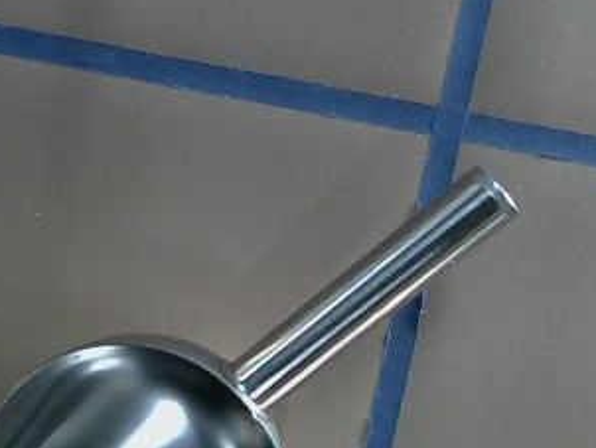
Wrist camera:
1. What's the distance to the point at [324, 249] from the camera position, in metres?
around 0.319 m
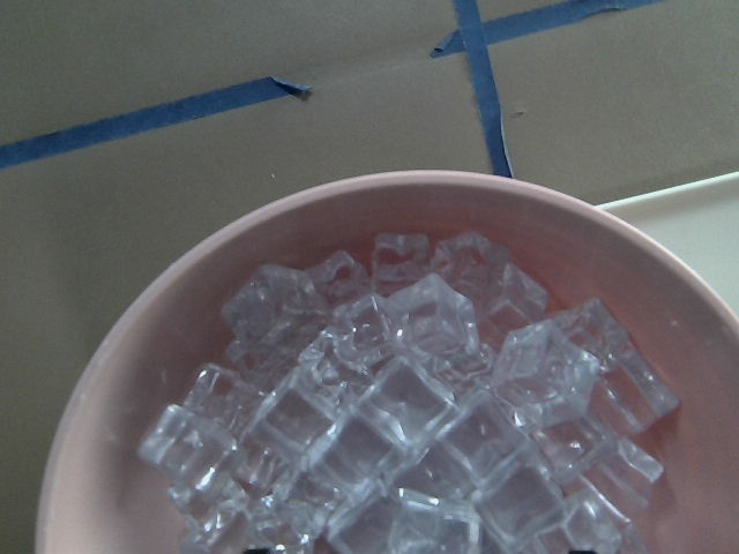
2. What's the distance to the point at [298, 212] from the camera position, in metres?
around 0.140 m
